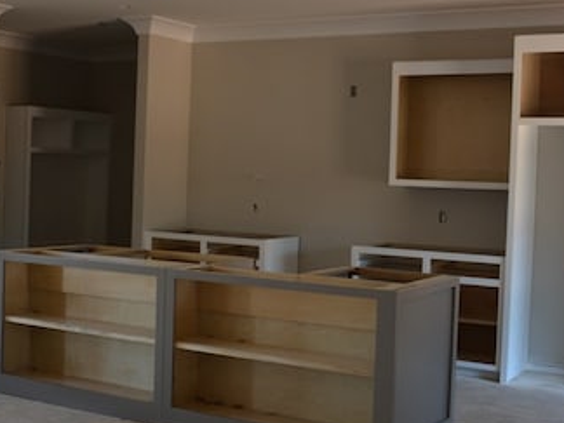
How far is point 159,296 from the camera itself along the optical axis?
4.92 m

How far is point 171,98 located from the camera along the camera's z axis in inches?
308

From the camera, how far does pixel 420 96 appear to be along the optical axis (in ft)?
23.6

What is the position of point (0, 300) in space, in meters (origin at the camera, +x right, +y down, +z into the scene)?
(-1.67, 0.53, 5.56)

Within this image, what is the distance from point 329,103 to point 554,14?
1.80m

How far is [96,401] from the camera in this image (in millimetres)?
5168

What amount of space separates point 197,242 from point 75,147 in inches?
98.8

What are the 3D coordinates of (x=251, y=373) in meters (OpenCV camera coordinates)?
(-0.16, 0.85, 4.97)

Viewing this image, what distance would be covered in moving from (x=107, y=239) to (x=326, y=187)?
3.08 metres

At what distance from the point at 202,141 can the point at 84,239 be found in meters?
2.29

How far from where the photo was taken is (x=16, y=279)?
564 centimetres

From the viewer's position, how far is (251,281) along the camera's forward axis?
4.67 metres

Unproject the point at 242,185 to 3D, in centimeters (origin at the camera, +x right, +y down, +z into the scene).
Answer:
(-33, -22, 784)

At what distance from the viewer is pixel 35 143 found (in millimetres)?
8978

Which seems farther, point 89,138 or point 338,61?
point 89,138

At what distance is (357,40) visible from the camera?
7.32 metres

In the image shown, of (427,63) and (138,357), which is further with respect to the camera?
(427,63)

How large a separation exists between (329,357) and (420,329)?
0.46m

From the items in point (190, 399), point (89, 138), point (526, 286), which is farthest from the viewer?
point (89, 138)

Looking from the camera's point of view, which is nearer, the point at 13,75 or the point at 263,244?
the point at 263,244

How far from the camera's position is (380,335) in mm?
4333

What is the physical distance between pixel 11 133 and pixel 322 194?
121 inches

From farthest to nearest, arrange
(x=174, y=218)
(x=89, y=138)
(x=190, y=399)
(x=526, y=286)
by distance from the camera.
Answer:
(x=89, y=138), (x=174, y=218), (x=526, y=286), (x=190, y=399)
